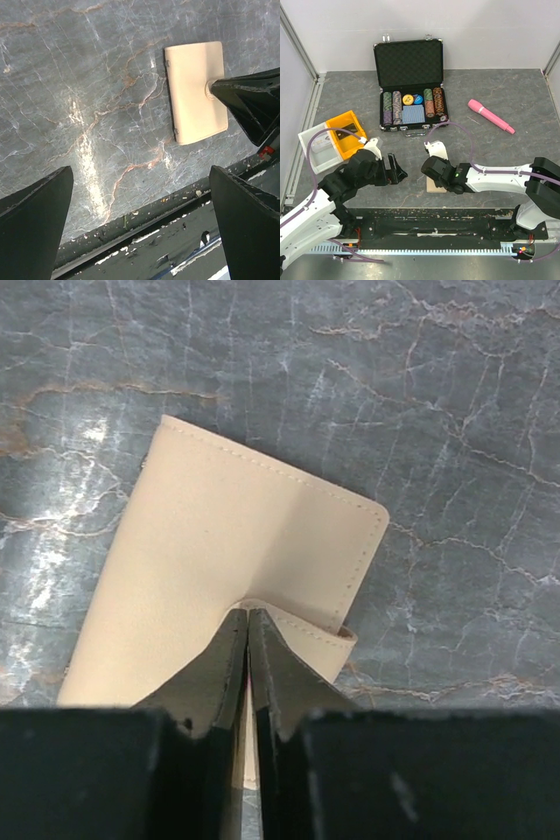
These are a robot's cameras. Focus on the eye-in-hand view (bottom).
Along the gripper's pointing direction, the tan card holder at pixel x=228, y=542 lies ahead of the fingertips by 1.1 inches.
